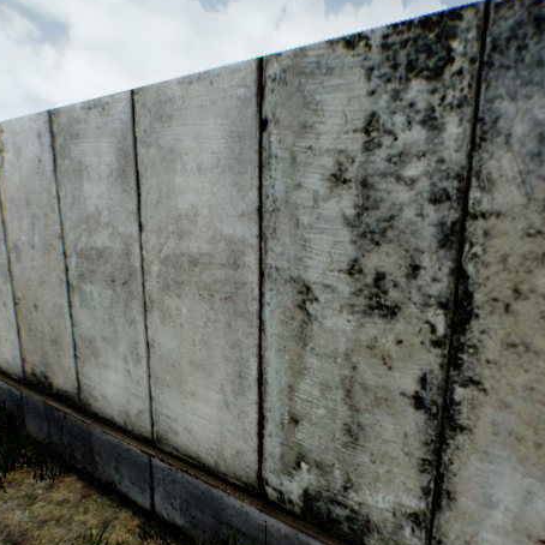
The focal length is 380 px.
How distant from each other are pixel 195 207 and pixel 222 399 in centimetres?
142

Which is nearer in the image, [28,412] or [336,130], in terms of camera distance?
[336,130]

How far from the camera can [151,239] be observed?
3.19 m

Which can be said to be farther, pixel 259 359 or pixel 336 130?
pixel 259 359

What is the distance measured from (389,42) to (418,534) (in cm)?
263

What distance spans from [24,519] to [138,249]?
9.60ft

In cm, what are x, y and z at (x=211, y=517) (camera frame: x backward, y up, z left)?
(-303, -201, 49)

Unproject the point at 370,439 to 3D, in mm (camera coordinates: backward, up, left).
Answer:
(-2143, -995, -582)

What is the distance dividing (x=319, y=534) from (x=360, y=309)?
5.20 feet

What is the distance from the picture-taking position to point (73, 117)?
12.0 feet

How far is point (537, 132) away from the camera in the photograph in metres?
1.57

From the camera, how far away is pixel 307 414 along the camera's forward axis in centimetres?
241

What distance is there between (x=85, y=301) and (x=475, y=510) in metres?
3.64

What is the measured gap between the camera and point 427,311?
6.21ft

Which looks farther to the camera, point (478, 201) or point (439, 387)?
point (439, 387)

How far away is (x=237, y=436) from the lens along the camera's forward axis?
2819mm

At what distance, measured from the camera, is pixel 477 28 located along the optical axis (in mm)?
1694

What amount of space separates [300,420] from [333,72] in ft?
6.76

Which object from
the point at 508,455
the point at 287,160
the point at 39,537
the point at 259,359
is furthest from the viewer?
the point at 39,537

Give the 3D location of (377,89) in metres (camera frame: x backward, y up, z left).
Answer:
(-1.99, 0.91, -0.54)

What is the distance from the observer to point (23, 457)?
469 centimetres

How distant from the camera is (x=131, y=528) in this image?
3.30 m

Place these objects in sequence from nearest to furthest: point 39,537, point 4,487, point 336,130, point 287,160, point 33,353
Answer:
point 336,130, point 287,160, point 39,537, point 4,487, point 33,353
